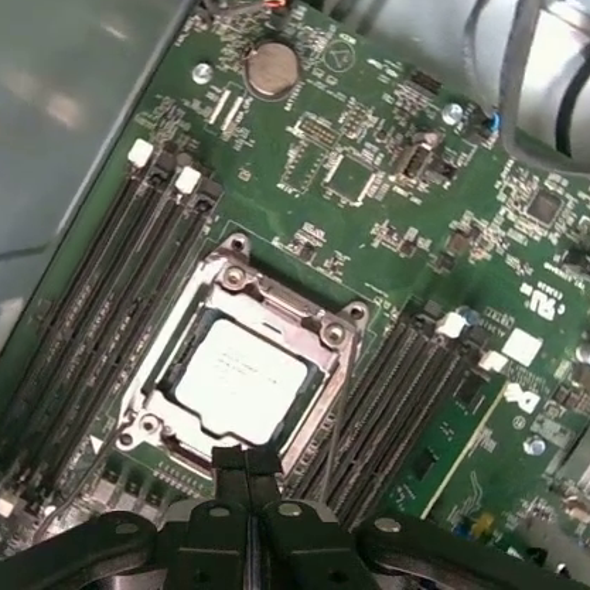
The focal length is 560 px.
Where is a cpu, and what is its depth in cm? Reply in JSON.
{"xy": [241, 375], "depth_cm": 22.5}
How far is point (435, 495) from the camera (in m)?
0.21
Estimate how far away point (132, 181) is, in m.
0.23
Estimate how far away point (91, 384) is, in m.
0.23
